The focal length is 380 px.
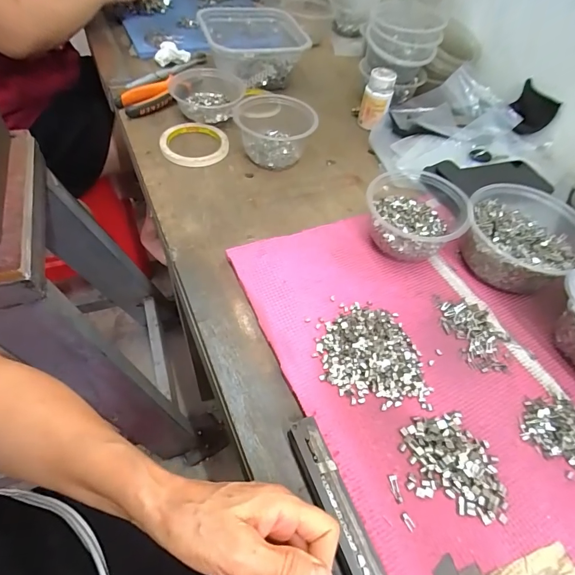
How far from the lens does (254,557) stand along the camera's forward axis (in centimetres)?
22.0

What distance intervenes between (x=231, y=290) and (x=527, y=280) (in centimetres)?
31.5

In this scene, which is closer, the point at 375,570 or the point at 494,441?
the point at 375,570

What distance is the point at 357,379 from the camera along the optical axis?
1.162 feet

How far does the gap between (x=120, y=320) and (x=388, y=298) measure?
0.959 meters

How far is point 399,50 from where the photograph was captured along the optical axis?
62.7cm

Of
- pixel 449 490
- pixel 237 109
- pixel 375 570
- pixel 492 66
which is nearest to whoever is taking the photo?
pixel 375 570

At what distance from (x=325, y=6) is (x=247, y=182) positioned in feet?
2.006

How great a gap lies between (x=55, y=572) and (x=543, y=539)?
393 millimetres

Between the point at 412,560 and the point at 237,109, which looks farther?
the point at 237,109

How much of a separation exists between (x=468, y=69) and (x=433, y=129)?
15.5 centimetres

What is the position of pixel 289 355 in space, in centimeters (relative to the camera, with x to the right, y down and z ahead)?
(0.2, 6.6, 36.9)

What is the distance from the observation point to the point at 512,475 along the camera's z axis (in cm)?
31.9

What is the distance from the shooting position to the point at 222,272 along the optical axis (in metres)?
0.434

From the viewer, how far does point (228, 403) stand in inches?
13.58

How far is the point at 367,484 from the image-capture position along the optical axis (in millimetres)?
306

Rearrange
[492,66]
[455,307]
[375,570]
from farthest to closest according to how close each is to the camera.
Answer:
[492,66], [455,307], [375,570]

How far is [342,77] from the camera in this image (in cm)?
72.8

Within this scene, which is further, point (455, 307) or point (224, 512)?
point (455, 307)

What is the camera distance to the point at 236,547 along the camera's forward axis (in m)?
0.219

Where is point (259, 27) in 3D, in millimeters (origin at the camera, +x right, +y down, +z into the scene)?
(-54, -499, 731)

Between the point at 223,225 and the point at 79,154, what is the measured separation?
54.8 centimetres

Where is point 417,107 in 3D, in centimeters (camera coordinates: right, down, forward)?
(22.3, -31.0, 65.5)
